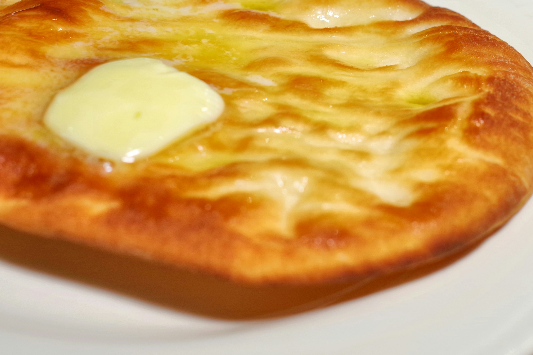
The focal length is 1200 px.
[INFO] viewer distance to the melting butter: 10.6 inches
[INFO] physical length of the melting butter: 1.6 inches
